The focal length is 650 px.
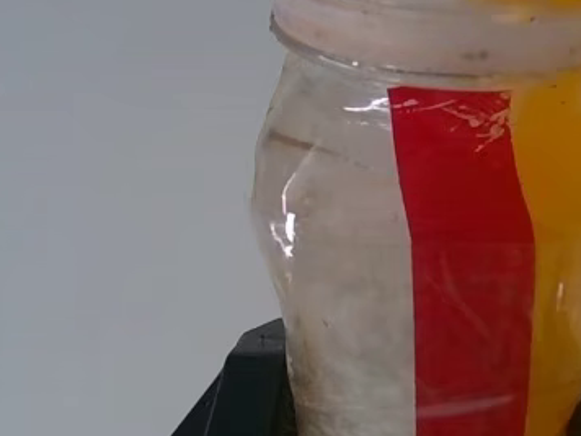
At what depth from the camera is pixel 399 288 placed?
0.060m

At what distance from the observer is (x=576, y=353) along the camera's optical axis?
0.063 metres

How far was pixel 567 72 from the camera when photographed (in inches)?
2.37

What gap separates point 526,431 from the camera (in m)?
0.066

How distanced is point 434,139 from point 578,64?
15 millimetres

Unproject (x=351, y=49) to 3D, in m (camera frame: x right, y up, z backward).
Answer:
(0.006, 0.016, -0.063)

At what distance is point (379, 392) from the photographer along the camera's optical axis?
65mm

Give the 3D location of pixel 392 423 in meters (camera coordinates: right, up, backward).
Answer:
(0.011, -0.022, -0.066)

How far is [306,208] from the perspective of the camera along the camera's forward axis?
6.4 centimetres

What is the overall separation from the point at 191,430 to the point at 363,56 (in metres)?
0.043

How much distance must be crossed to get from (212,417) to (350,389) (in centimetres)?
1.5

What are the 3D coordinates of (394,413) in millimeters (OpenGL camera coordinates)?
(11, -21, -66)

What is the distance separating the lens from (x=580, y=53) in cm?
5.9

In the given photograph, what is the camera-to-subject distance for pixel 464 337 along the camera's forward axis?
2.38 inches

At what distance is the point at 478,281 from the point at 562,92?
2.0 centimetres

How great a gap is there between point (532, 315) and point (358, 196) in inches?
0.80

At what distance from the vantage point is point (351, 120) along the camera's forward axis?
65 millimetres

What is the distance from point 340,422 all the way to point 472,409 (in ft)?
0.048
